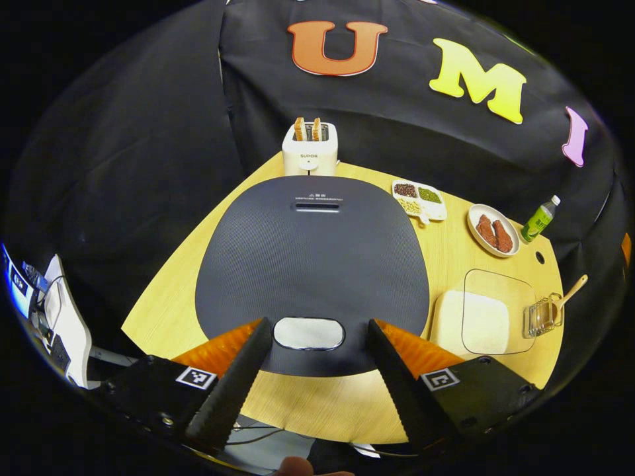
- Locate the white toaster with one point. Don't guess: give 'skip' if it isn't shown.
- (309, 149)
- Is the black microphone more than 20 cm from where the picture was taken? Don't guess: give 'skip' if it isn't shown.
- skip
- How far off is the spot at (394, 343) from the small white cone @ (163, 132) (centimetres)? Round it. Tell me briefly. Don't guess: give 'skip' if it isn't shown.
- skip
